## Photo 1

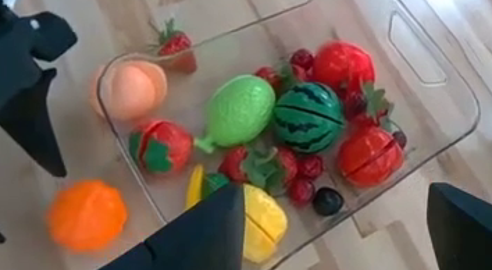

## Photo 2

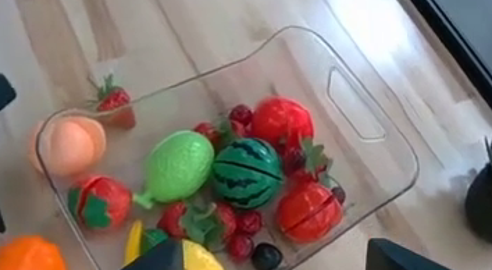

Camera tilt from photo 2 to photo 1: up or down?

down

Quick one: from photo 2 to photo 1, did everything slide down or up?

up

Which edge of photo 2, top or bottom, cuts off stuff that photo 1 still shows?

bottom

